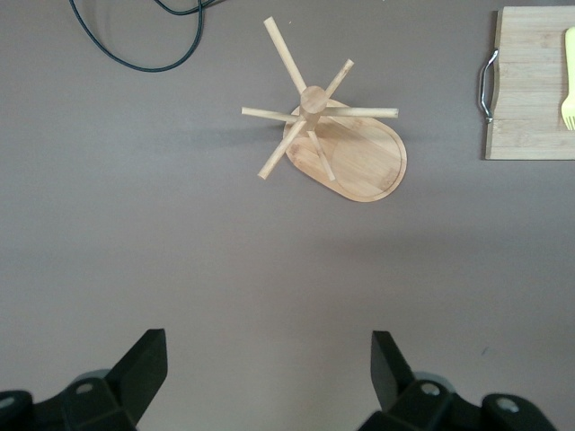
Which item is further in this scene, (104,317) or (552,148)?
(104,317)

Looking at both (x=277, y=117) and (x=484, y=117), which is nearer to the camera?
(x=277, y=117)

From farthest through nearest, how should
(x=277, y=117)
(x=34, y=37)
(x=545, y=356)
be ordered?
(x=545, y=356) > (x=34, y=37) > (x=277, y=117)

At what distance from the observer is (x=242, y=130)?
0.597 metres

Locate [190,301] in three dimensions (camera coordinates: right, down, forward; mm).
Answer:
(-184, 152, 643)

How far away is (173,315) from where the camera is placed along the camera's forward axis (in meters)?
0.647

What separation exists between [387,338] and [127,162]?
588 millimetres

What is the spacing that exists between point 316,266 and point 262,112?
299 millimetres

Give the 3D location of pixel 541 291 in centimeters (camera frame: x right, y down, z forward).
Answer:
(46.1, 13.3, 63.4)

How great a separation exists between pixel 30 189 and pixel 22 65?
0.211m

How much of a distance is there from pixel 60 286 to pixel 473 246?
76.1cm

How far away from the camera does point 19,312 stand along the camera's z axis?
2.127 feet

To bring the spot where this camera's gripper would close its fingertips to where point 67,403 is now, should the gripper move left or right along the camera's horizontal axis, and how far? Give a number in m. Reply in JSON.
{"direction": "left", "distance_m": 0.054}

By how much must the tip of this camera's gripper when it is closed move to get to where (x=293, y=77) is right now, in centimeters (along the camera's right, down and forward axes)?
(1.3, -20.1, 17.5)

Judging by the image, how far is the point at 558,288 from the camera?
24.94 inches

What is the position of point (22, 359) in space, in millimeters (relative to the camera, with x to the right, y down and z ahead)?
(-515, 269, 663)

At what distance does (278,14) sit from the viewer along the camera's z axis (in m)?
0.569

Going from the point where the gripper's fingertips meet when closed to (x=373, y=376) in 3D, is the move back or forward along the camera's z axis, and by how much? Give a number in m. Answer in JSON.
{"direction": "back", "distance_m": 0.018}

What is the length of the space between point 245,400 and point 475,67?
73.1cm

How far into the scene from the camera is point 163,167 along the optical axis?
0.607 meters

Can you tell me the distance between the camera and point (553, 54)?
558 mm

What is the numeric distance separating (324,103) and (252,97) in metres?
0.313

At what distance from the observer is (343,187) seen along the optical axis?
600 mm

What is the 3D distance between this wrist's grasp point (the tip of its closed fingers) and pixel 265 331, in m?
0.510

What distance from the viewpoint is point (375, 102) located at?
58.8cm

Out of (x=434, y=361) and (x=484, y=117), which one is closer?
(x=484, y=117)

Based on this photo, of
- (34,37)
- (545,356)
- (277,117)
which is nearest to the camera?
(277,117)
